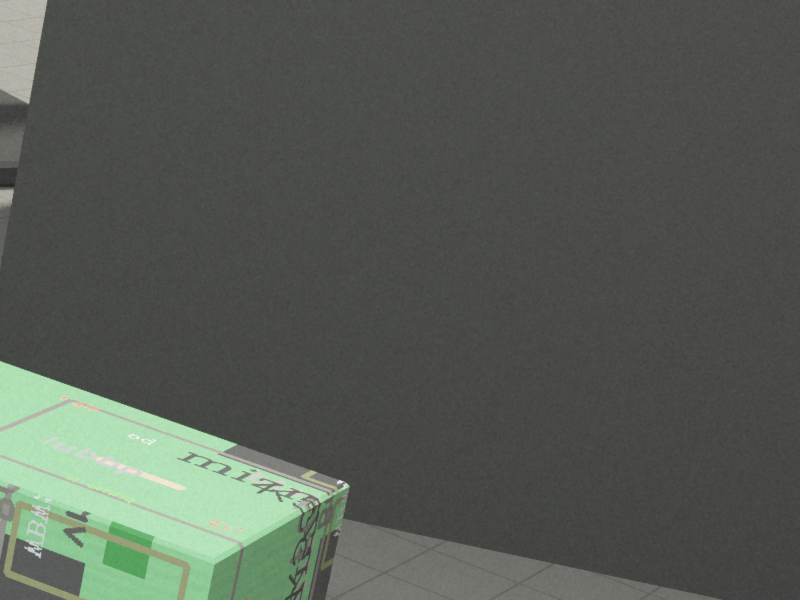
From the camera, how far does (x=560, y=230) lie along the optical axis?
75.5cm

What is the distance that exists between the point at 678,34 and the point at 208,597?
10.54 inches

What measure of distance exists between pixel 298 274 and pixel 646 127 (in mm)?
101

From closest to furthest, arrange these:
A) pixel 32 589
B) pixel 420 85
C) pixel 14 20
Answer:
1. pixel 32 589
2. pixel 420 85
3. pixel 14 20

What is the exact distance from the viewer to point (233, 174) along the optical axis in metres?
0.755

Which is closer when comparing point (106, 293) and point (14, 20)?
point (106, 293)

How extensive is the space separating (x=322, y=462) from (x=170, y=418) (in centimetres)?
4.3

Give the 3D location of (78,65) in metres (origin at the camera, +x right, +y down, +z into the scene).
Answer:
(-0.085, -0.062, 0.749)

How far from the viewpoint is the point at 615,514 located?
0.776 metres

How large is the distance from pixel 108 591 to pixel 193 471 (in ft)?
0.134

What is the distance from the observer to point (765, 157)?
0.747 metres

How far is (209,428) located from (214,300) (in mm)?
36

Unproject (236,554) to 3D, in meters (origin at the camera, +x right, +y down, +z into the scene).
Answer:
(-0.031, 0.048, 0.535)

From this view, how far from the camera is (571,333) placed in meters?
0.763

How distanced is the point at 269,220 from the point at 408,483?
8.2 cm

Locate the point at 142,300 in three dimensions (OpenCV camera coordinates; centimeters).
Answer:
(-6.9, 0.0, 76.6)

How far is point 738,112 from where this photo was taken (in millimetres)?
744

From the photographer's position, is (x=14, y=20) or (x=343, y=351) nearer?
(x=343, y=351)

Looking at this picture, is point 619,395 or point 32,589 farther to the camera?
point 619,395

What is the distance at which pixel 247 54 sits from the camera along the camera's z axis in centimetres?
74.6

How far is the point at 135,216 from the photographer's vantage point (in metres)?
0.760

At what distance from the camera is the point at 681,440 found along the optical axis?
2.523ft

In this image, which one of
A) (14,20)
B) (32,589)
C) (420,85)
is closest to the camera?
(32,589)
